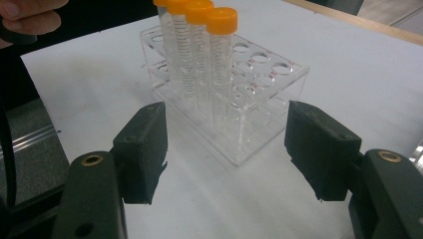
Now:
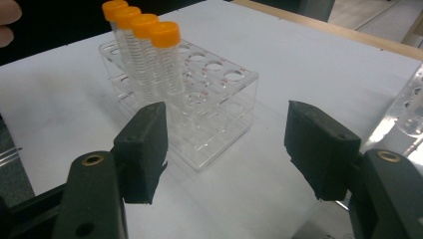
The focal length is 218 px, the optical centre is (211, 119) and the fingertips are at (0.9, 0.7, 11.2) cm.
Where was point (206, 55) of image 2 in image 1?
[249, 46]
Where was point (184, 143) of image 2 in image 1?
[223, 137]
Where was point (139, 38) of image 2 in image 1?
[191, 24]
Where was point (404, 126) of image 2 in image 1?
out of view
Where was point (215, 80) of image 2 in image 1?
[263, 72]
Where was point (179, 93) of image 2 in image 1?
[226, 83]
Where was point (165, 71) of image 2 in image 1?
[213, 60]
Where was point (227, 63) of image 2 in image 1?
[274, 55]
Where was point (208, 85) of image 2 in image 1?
[255, 77]
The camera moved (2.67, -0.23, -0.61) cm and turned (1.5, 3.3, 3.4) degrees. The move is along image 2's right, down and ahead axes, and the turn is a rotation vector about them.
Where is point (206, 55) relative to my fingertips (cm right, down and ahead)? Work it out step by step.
Same point in image 1: (249, 46)
Lens distortion: small
Without the rotation = (249, 46) rotated by (-1.5, -3.3, -3.4) degrees = (232, 51)
Parallax in x = 232 - 206 = 26 px
Pixels from centre = 232 - 211 = 21 px
Depth = (focal length × move right - pixels from centre × move ahead) / parallax = (218 × 2.67 - 21 × (-0.61)) / 26 = (582.06 - (-12.81)) / 26 = 594.87 / 26 = 22.9 cm
Right of the camera = (x - centre x) × depth / focal length = (206 - 211) × 22.9 / 218 = -0.5 cm
Down from the camera = (y - centre y) × depth / focal length = (55 - 119) × 22.9 / 218 = -6.7 cm
Offset = (right, down, depth) - fingertips = (-0.5, -6.7, 22.9) - (0.9, 0.7, 11.2) = (-1.4, -7.4, 11.7) cm
Would the fingertips close on that exact spot? no
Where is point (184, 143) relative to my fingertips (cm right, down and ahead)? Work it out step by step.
Same point in image 1: (223, 137)
Lens distortion: small
Without the rotation = (223, 137) rotated by (-1.5, -3.3, -3.4) degrees = (212, 142)
Parallax in x = 212 - 184 = 28 px
Pixels from centre = 212 - 211 = 1 px
Depth = (focal length × move right - pixels from centre × move ahead) / parallax = (218 × 2.67 - 1 × (-0.61)) / 28 = (582.06 - (-0.61)) / 28 = 582.67 / 28 = 20.8 cm
Right of the camera = (x - centre x) × depth / focal length = (184 - 211) × 20.8 / 218 = -2.6 cm
Down from the camera = (y - centre y) × depth / focal length = (143 - 119) × 20.8 / 218 = 2.3 cm
Offset = (right, down, depth) - fingertips = (-2.6, 2.3, 20.8) - (0.9, 0.7, 11.2) = (-3.5, 1.6, 9.6) cm
Would the fingertips close on that exact spot? no
